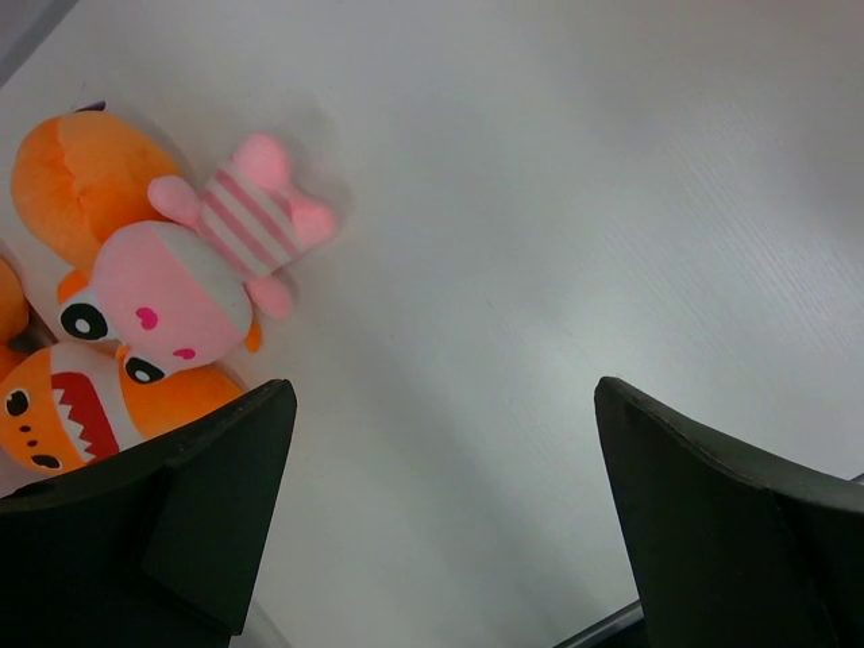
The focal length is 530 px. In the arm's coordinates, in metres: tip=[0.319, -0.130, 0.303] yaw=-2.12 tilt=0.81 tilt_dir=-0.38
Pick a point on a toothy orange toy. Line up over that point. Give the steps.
Toothy orange toy: at (81, 405)
Going straight down, the gripper lands at: (507, 323)
Gap right in the image ≈ -0.323 m
Gap up in the image ≈ -0.062 m
Image right, in the arm's axes = (cos(yaw), sin(yaw)) = (cos(-2.12), sin(-2.12)) = (-0.522, -0.853)
Image up, in the arm's axes = (-sin(yaw), cos(yaw)) = (0.853, -0.522)
Move = gap right · image right + gap up · image up = -0.323 · (-0.522, -0.853) + (-0.062) · (0.853, -0.522) = (0.116, 0.308) m
Goal = tip + move = (0.319, -0.130) + (0.116, 0.308) = (0.435, 0.178) m
Length of the move = √(0.116² + 0.308²) = 0.329 m
Already lined up (within 0.02 m)? 0.329 ≥ 0.02, so no
